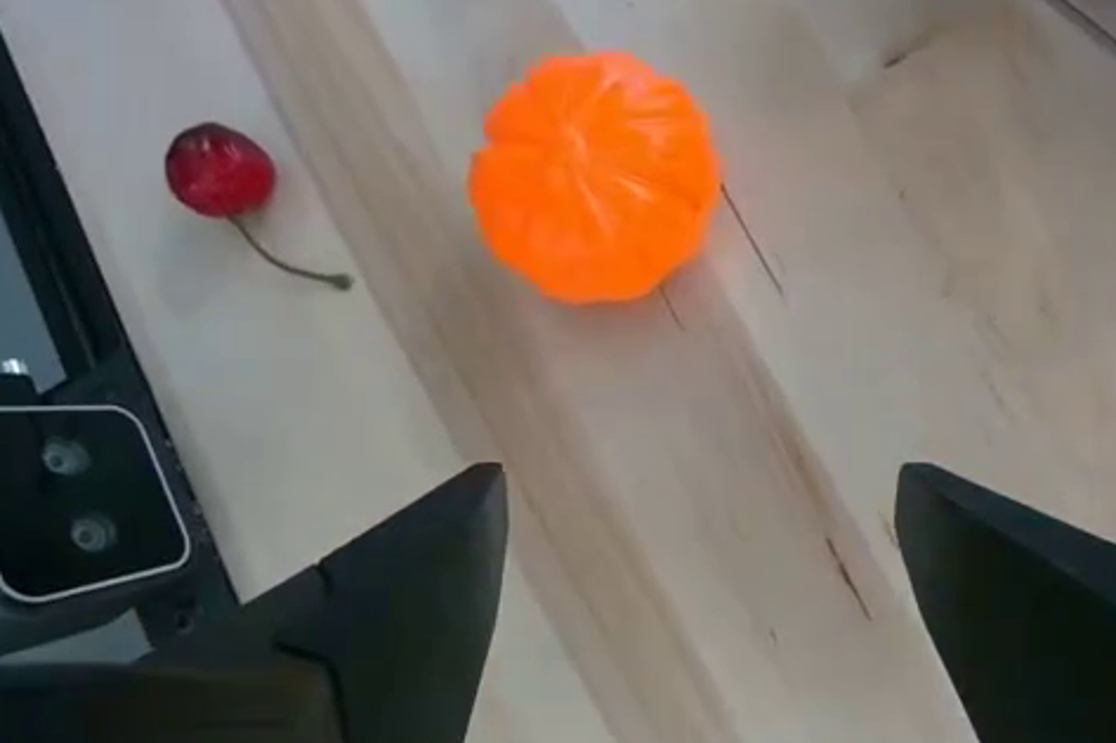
**Hey, how wide's the orange fruit?**
About 4.9 cm.

